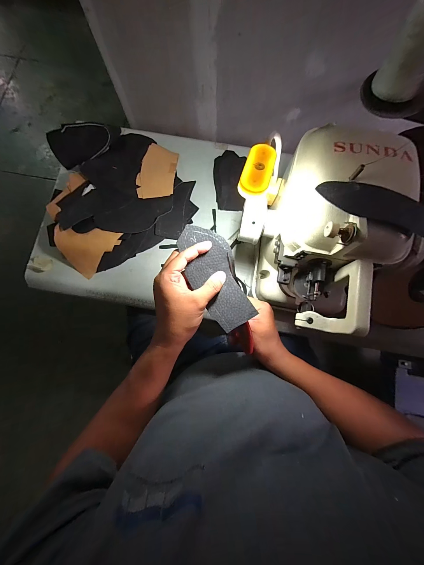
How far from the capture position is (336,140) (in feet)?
1.069

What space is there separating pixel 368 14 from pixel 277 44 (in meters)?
0.316

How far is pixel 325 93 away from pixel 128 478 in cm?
139.8

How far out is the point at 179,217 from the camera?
1.931ft

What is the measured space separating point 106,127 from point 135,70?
69.8cm

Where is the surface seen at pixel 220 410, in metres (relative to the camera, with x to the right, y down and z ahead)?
(0.012, 0.171, 0.293)

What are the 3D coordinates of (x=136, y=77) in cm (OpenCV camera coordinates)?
(-36.2, -98.5, 106.1)

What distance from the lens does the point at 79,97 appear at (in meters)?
1.785

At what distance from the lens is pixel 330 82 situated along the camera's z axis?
0.932 metres

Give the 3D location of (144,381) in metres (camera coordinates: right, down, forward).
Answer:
(-0.094, 0.138, 0.305)

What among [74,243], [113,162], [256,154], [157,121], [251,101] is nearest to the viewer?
[256,154]

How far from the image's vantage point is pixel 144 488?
8.51 inches

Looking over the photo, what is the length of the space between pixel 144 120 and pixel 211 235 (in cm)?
130.0

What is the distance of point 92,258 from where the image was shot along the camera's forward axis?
0.544 metres

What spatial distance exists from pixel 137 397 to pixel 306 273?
0.335 meters

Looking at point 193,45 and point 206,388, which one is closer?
point 206,388

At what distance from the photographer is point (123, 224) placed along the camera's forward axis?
0.550 m

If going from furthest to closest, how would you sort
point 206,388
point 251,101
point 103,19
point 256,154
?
point 251,101 → point 103,19 → point 206,388 → point 256,154

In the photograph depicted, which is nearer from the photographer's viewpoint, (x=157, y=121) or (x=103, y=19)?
(x=103, y=19)

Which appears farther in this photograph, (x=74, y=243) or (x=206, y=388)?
(x=74, y=243)

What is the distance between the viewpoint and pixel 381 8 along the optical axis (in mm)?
751

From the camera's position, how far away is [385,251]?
31.4 centimetres

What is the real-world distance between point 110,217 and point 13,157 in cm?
175.4
